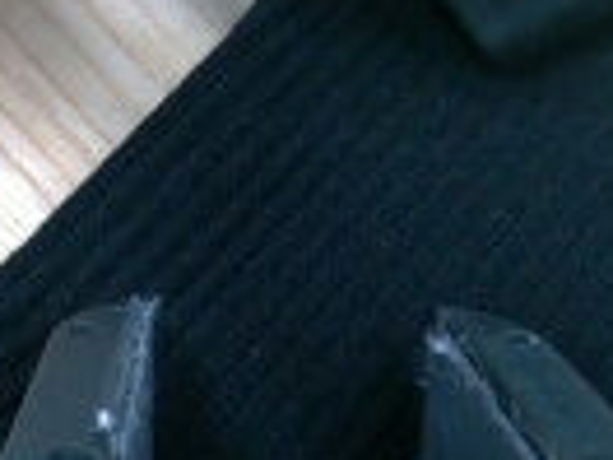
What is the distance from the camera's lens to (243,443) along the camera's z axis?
101mm

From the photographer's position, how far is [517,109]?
0.126m

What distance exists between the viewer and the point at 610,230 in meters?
0.115

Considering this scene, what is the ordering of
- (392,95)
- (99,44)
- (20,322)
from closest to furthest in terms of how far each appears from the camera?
(20,322) → (392,95) → (99,44)

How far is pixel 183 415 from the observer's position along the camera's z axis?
10.1cm

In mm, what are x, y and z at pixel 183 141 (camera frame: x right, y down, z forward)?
(-15, -10, 120)

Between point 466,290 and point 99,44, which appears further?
point 99,44

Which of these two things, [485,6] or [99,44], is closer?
[485,6]

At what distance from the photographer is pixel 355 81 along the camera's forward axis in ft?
0.415

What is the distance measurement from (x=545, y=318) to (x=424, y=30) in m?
0.042

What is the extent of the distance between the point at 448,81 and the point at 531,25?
12 mm

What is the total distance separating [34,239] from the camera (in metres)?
0.112

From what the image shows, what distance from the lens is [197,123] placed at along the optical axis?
0.121m

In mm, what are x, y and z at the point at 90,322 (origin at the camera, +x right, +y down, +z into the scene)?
(-20, 9, 92)

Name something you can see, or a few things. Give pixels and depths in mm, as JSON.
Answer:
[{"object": "cloth", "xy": [434, 197], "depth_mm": 118}]

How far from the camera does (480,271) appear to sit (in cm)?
11.2
